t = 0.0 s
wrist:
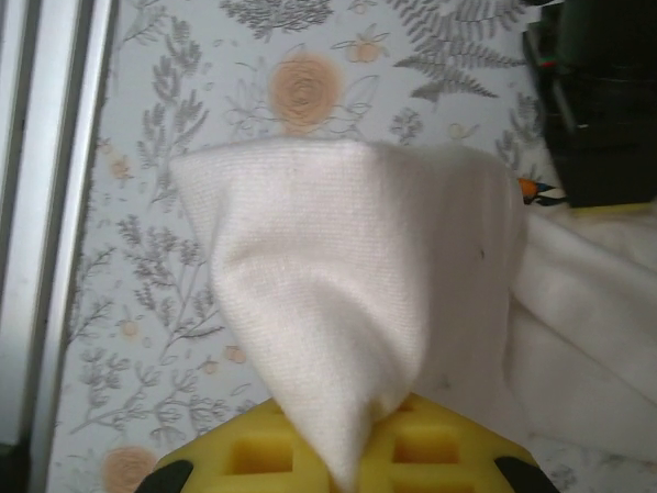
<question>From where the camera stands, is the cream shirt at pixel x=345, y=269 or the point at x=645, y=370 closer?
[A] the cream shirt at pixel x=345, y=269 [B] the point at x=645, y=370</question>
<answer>[A]</answer>
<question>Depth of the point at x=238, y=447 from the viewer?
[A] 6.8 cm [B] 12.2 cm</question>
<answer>[A]</answer>
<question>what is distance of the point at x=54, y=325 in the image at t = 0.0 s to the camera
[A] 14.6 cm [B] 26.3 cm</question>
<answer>[B]</answer>
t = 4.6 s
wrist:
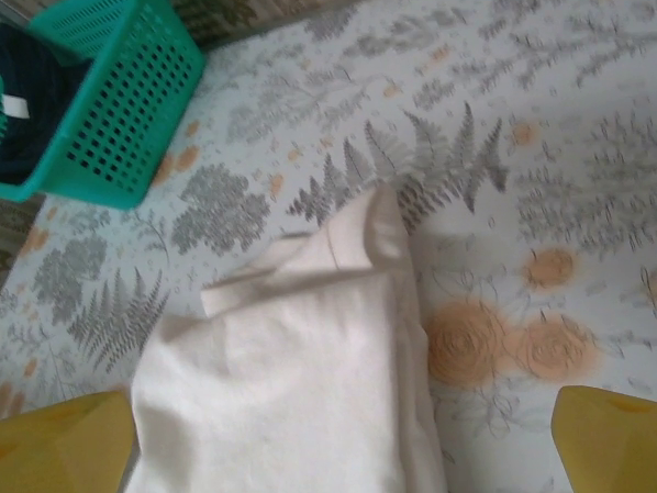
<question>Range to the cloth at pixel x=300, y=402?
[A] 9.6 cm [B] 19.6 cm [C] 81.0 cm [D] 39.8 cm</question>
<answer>[B]</answer>
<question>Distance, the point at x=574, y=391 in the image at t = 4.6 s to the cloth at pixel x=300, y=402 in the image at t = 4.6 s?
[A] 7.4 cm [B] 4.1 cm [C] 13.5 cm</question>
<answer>[C]</answer>
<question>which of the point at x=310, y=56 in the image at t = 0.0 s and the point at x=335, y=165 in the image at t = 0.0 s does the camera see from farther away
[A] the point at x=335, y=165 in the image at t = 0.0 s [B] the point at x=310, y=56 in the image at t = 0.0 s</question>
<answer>[B]</answer>
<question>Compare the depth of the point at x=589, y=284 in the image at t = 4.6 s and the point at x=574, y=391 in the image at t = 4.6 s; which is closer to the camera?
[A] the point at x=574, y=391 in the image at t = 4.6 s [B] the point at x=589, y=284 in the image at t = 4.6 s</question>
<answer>[A]</answer>
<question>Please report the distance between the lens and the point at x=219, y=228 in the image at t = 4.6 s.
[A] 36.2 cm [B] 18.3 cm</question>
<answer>[A]</answer>
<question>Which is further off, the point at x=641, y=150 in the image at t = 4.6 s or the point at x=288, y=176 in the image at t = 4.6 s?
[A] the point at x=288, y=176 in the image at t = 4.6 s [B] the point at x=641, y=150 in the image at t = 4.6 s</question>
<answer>[A]</answer>
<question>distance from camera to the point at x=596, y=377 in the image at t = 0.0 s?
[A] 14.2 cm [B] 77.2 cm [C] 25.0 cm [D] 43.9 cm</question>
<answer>[C]</answer>
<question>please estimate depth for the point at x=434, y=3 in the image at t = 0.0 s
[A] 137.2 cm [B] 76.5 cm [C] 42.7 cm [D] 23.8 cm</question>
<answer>[D]</answer>
